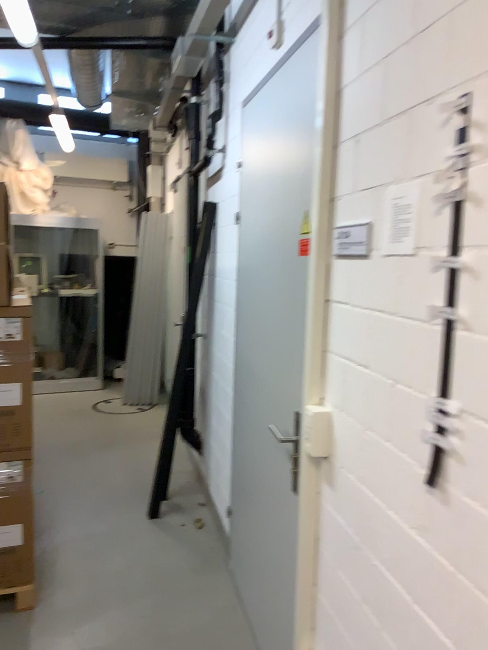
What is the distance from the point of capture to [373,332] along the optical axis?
1369 millimetres

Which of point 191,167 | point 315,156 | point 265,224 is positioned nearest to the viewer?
point 315,156

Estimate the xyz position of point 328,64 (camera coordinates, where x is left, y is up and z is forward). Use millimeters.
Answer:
(-241, 741, 1578)

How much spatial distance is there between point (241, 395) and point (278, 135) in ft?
3.97

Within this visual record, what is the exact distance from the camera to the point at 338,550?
5.13 feet

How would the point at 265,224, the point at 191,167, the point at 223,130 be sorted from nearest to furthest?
the point at 265,224 → the point at 223,130 → the point at 191,167

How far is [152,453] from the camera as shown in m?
4.51

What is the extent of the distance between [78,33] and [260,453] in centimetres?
279

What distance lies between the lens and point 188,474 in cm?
396

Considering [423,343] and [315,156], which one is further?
[315,156]

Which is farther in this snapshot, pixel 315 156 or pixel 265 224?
pixel 265 224

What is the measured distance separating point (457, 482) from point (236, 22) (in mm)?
2405

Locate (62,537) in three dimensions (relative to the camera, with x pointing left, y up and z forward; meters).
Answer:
(1.01, -1.18, 3.13)

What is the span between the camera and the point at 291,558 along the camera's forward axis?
1911 mm

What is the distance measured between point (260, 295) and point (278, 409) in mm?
501

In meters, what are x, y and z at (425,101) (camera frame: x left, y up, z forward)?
(-0.37, 0.46, 1.13)

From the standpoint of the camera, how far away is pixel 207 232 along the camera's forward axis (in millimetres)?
3461

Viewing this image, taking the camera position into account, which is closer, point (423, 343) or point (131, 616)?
point (423, 343)

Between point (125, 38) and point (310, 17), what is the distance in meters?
2.24

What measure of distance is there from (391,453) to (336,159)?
0.83 metres

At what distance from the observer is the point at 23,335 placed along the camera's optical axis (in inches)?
94.7

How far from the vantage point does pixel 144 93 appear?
4.80 meters

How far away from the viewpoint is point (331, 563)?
1.62 metres
